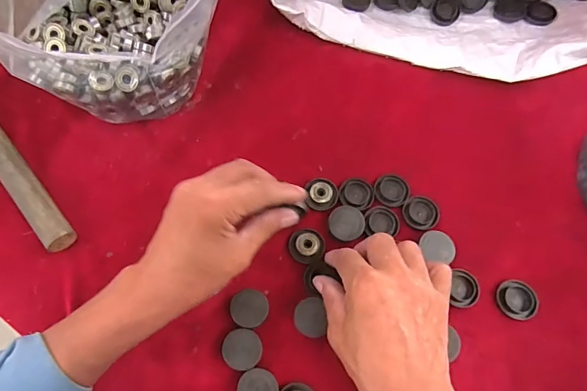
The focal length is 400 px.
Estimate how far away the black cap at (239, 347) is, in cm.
33.7
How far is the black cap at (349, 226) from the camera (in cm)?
37.0
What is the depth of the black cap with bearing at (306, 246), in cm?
36.8
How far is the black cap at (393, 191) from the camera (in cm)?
38.0
